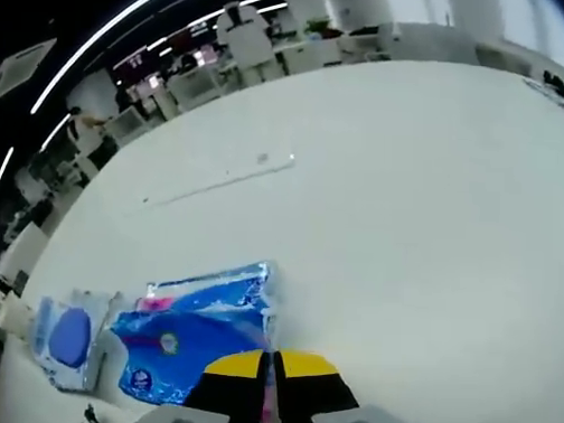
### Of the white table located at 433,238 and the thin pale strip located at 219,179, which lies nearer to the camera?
The white table.

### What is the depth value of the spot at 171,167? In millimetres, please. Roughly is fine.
About 408mm.

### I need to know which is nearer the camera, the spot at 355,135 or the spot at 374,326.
The spot at 374,326.

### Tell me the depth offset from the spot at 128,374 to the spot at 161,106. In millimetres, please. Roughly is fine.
About 2680mm.

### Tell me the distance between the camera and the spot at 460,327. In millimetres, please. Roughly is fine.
About 104mm.

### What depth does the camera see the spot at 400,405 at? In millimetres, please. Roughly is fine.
About 85mm.

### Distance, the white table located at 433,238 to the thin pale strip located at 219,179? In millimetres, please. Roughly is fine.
About 256mm.

